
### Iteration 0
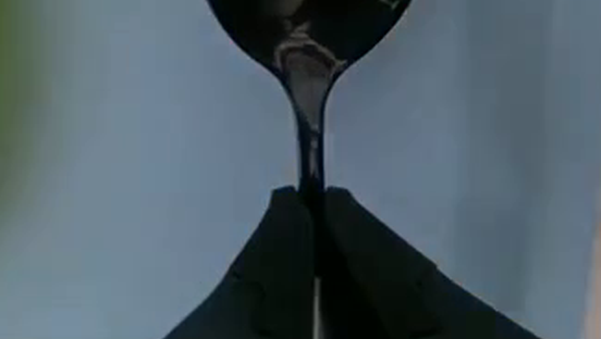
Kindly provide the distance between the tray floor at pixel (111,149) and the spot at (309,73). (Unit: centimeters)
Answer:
Approximately 5.5 cm
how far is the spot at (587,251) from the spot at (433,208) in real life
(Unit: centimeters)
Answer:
Approximately 3.0 cm
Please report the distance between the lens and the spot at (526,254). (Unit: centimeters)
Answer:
Approximately 12.2 cm

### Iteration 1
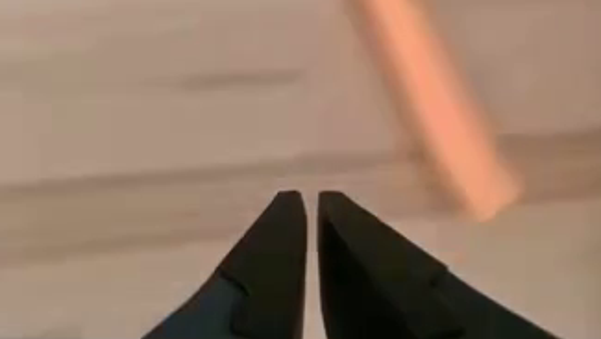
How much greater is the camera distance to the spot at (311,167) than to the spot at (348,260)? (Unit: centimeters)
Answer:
Approximately 10.8 cm
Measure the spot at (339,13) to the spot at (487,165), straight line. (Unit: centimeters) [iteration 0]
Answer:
Approximately 4.3 cm

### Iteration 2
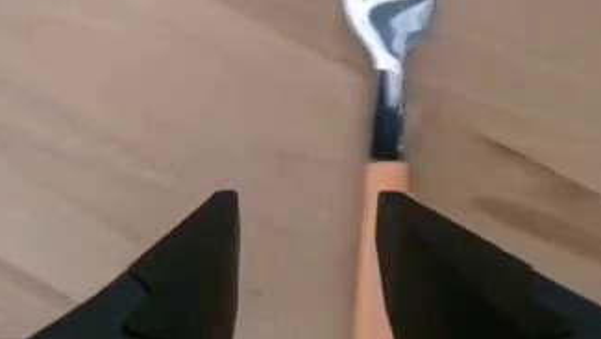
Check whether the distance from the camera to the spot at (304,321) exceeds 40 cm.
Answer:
No
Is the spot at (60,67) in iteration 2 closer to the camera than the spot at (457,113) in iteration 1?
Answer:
Yes
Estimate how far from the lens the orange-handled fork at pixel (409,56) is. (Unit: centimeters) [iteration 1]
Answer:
Approximately 18.5 cm
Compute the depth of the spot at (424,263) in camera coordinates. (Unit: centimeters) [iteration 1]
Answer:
Approximately 7.7 cm
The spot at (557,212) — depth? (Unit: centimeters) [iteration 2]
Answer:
Approximately 15.7 cm
